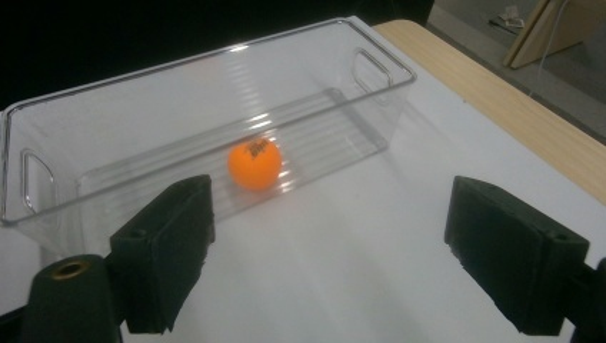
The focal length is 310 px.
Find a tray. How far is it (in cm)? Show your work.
Location: (106, 139)
Edges: (184, 60), (226, 216)
Apparent span = √((226 - 184)² + (216 - 60)²) = 162 px
Physical span ≈ 12.0 cm
Depth = focal length × physical span / apparent span = 310 × 12.0 / 162 = 23.0 cm
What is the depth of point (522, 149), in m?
0.280
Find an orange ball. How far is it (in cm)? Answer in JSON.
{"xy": [255, 159], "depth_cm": 20.4}
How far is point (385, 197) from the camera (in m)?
0.246
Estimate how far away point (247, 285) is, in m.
0.203
